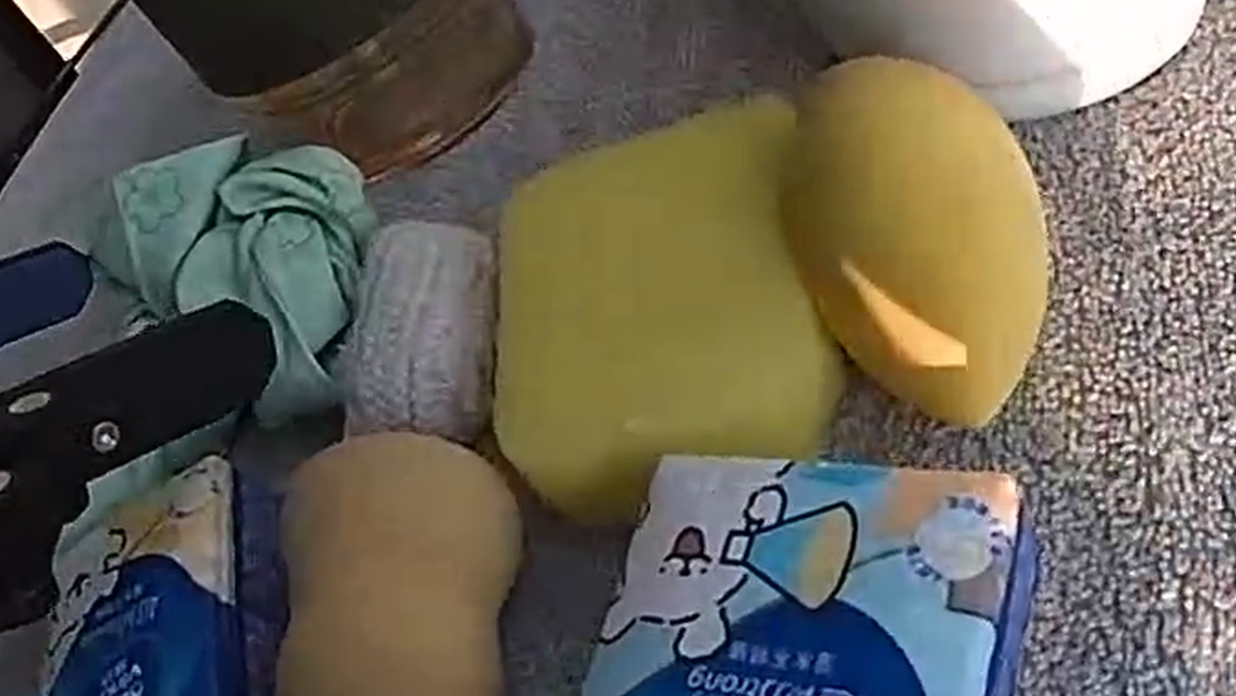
1. What's the actual width across the rounded yellow sponge at [919, 234]? Round it.
From the image, the width of the rounded yellow sponge at [919, 234] is estimated at 4 cm.
2. Work out whether the rounded yellow sponge at [919, 234] or the grey knit roll is the more distant one.
Of the rounded yellow sponge at [919, 234] and the grey knit roll, the camera is farther from the grey knit roll.
3. Report the depth value at the tan gourd-shaped sponge at [395, 619]. Round it.
The tan gourd-shaped sponge at [395, 619] appears at a camera distance of 16 cm.
4. How far back from the lens is the yellow block sponge at [652, 325]? Round it.
Measured from the camera, the yellow block sponge at [652, 325] is 17 cm away.
